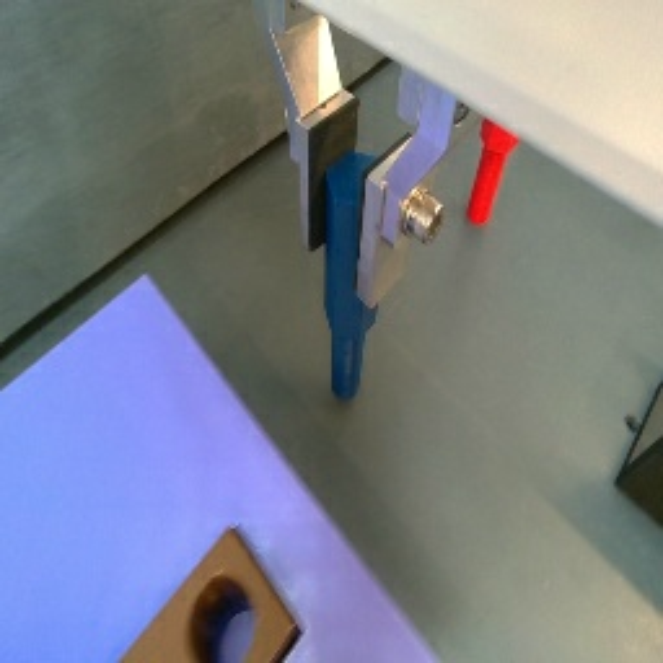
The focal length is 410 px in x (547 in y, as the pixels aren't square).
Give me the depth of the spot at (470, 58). about 6.6 centimeters
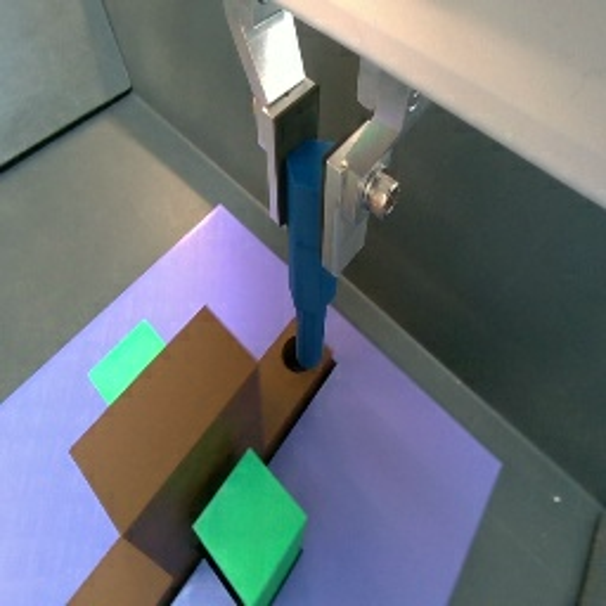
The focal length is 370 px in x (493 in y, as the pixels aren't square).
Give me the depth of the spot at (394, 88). about 10.1 centimeters
